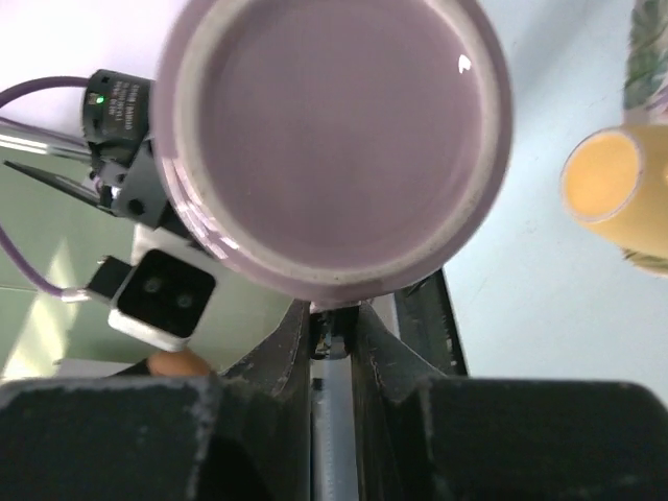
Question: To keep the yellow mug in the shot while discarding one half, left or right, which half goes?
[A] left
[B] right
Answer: [A] left

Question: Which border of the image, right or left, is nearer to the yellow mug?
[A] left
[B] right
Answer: [B] right

